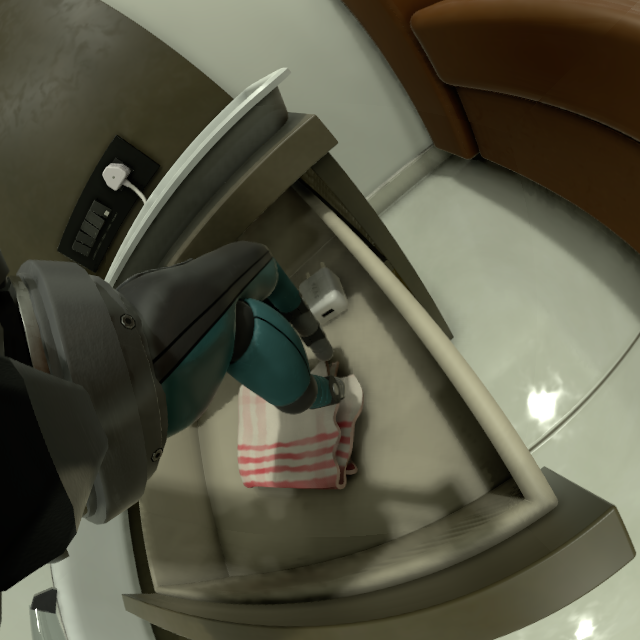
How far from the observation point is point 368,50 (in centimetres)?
37.4

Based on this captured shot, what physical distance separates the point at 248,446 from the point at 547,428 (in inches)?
15.73

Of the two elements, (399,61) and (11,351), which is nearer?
(11,351)

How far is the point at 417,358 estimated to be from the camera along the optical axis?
189mm

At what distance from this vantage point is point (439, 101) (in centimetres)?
38.6

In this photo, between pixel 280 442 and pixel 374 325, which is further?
pixel 374 325

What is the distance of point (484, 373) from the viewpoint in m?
0.381

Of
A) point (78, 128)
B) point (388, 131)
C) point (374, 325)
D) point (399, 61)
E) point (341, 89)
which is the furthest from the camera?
point (388, 131)

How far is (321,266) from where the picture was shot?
0.898 ft

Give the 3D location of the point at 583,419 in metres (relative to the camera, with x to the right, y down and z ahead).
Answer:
(0.378, 0.143, 0.249)

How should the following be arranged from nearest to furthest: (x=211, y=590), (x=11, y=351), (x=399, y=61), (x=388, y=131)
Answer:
(x=11, y=351)
(x=211, y=590)
(x=399, y=61)
(x=388, y=131)

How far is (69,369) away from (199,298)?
0.043 metres

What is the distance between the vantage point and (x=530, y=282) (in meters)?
0.379

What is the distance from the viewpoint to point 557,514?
0.044 m

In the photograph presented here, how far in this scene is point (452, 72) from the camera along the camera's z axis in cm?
28.7

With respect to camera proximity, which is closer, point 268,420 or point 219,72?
point 268,420

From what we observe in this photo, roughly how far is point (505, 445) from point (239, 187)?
177 millimetres

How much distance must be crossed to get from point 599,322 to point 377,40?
0.642 m

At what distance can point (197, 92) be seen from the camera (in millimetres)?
325

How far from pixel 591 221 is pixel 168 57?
2.650 ft

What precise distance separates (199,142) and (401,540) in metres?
0.522

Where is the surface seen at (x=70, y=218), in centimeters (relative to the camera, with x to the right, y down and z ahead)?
(-49.0, -19.9, 36.0)

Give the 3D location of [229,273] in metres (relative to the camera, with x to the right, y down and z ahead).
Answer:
(-0.031, -0.016, 0.090)
